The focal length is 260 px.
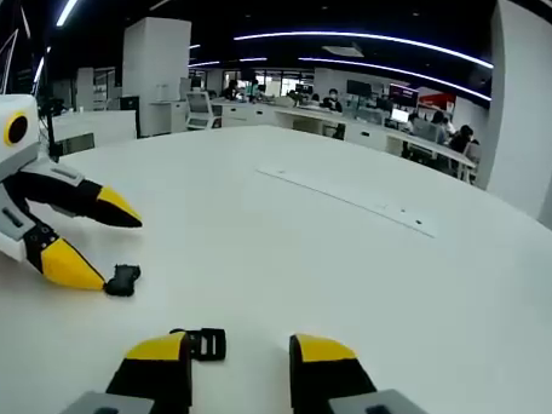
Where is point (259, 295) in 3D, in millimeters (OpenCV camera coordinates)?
(-10, 60, 167)

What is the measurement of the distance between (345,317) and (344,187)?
0.28 metres

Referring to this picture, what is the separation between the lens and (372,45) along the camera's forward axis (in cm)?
435.5

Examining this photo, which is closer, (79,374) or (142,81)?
(79,374)

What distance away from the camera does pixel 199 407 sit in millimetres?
89

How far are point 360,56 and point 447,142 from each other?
3.02 meters

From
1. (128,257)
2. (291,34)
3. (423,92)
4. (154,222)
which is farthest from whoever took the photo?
(423,92)

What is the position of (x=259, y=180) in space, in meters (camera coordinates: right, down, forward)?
(-0.024, -0.039, 0.378)

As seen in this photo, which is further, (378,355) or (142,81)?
(142,81)

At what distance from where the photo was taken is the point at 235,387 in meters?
0.10

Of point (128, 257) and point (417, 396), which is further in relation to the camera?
point (128, 257)

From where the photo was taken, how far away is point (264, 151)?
1.861 ft

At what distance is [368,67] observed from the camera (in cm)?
507.0

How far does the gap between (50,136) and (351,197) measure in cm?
173.2

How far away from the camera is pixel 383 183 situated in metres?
0.46

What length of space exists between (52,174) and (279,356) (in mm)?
233

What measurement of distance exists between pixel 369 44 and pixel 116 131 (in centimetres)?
505.2

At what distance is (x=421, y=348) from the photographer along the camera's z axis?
0.433ft

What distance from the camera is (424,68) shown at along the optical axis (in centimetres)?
432.8

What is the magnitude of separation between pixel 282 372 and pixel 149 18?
5452 mm

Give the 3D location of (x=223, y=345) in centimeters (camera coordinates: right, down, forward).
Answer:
(-2.7, 7.5, 12.3)

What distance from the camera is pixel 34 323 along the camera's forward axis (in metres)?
0.10

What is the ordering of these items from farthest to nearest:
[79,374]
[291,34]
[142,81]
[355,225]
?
[291,34] → [142,81] → [355,225] → [79,374]
